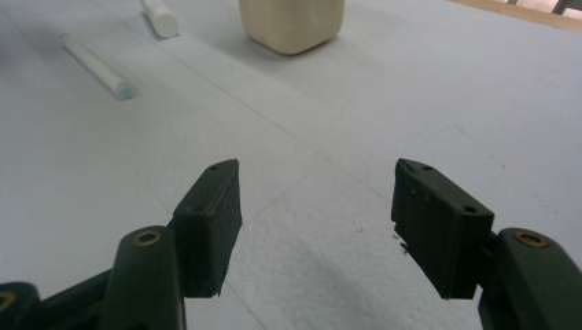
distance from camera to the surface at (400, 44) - 0.29 metres.
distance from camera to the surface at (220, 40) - 0.31 metres.
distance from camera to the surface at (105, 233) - 0.16 metres.
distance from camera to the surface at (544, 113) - 0.21 metres.
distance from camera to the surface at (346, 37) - 0.30 metres.
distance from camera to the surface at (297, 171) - 0.18 metres.
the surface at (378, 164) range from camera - 0.19 metres.
